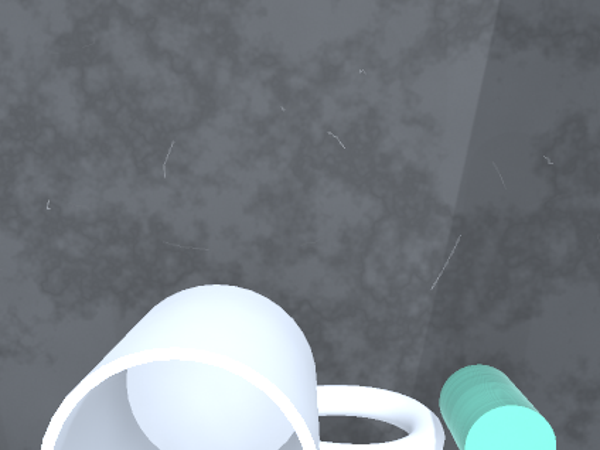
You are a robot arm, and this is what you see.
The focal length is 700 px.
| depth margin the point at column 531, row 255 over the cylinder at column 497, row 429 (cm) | 3.5 |
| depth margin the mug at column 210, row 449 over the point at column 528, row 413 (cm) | 4.0 |
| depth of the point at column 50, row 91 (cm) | 24.2 |
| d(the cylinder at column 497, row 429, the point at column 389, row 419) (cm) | 3.3 |
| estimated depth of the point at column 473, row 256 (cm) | 24.7 |
